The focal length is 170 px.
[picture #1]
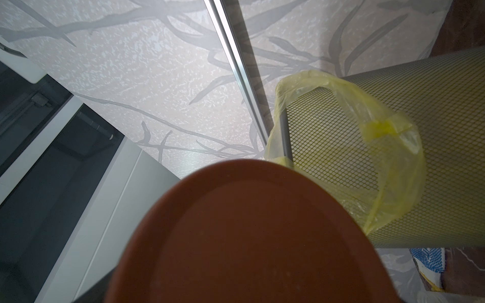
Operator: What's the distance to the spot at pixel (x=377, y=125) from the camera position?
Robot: About 16.1 cm.
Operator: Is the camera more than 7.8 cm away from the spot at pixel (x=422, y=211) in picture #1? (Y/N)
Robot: Y.
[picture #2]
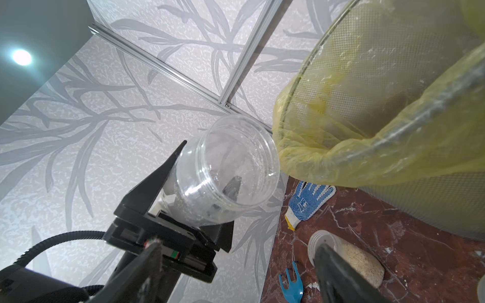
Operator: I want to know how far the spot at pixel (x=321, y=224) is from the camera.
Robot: About 49.3 cm.
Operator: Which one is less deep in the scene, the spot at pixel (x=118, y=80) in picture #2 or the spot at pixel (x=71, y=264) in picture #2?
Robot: The spot at pixel (x=71, y=264) in picture #2.
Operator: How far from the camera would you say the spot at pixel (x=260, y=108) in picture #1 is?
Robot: About 54.9 cm.
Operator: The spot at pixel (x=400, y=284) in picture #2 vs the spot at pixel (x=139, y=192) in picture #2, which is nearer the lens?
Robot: The spot at pixel (x=139, y=192) in picture #2.
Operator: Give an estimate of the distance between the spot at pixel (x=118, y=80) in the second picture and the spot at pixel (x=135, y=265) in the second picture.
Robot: About 77.7 cm.
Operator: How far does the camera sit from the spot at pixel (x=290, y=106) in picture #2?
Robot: About 32.6 cm.
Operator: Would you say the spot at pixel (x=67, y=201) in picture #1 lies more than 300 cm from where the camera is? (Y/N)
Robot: N.
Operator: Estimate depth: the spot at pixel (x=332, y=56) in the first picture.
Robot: About 41.8 cm.
